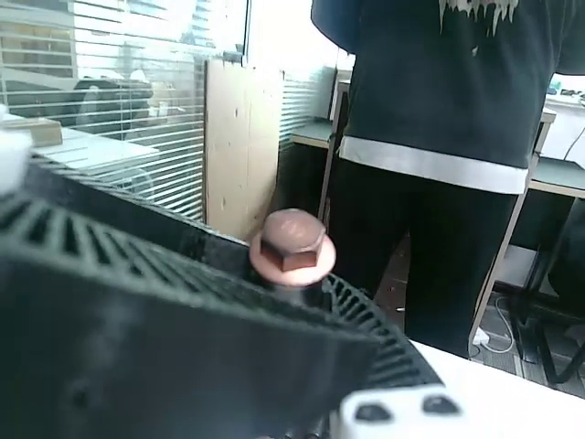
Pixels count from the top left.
the spot at (511, 228) or the spot at (442, 16) farther away - The spot at (511, 228)
the spot at (234, 78) or the spot at (438, 248) farther away - The spot at (234, 78)
the spot at (89, 92) or the spot at (340, 63) farther away - The spot at (340, 63)
the spot at (469, 325) camera depth - 1026 mm
